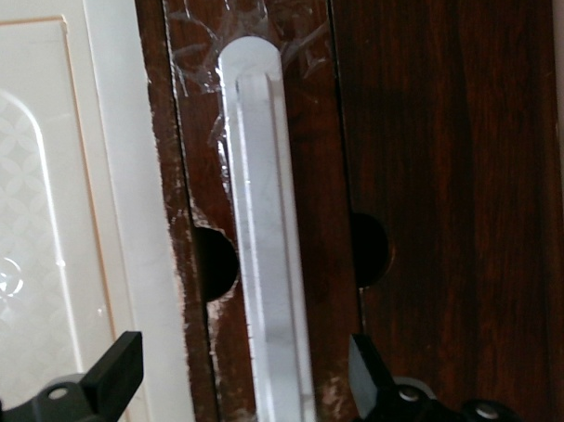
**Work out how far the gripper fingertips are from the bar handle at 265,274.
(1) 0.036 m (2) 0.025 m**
(2)

